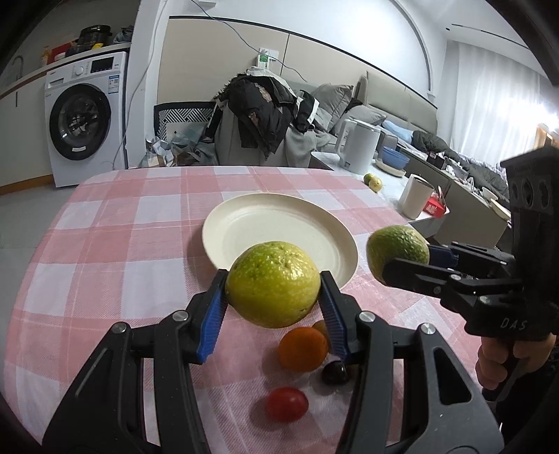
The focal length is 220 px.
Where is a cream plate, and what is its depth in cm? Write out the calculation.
Location: (245, 221)
Edges: (203, 224), (356, 248)
Size in the image = sqrt((356 - 203)^2 + (248 - 224)^2) = 155 px
Physical size ≈ 20.0 cm
Distance from the camera = focal length * physical size / size in the image = 220 * 20.0 / 155 = 28.4 cm
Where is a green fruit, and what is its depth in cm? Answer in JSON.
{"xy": [272, 284], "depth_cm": 9.3}
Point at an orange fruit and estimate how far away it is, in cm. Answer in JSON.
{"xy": [303, 349], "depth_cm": 14.3}
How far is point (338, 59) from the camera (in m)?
1.631
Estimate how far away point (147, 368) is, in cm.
12.4
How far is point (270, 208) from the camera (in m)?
0.341
